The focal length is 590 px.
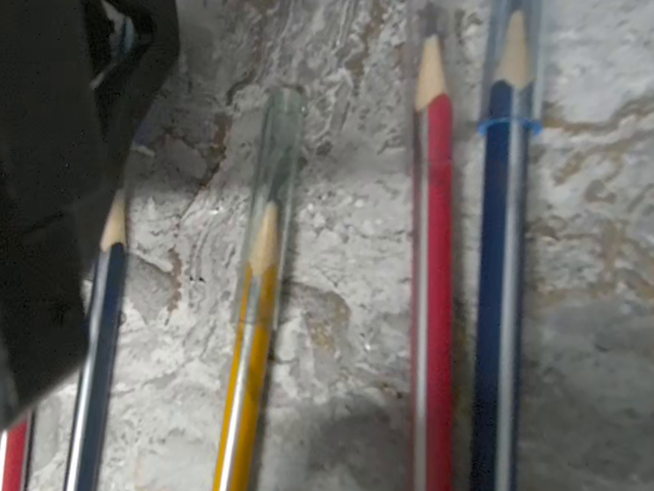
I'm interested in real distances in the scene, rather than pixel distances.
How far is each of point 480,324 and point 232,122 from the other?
0.068m

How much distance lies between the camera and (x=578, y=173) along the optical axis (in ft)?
0.374

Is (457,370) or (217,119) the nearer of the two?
(457,370)

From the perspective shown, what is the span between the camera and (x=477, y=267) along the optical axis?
0.116 metres

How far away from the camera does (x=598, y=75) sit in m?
0.116

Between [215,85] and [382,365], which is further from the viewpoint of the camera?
[215,85]

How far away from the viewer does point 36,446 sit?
0.139 metres

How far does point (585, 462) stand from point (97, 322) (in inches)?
4.14

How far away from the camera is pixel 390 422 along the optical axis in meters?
0.116

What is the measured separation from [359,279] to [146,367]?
0.054 m

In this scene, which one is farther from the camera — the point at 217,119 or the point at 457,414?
the point at 217,119

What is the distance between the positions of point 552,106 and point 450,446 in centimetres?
6.0

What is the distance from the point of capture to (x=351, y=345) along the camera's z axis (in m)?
0.120

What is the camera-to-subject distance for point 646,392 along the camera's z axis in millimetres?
105

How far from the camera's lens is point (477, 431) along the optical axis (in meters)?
0.109

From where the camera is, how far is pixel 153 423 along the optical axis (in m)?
0.130

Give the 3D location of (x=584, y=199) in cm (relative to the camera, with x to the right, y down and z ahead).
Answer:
(4.3, -0.7, 11.3)

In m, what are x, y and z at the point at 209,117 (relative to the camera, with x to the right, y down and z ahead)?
(-0.029, -0.028, 0.139)

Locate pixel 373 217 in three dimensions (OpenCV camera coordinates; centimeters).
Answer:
(0.8, -0.5, 12.4)

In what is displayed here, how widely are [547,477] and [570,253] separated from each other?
36mm

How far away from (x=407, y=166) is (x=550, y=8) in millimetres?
36
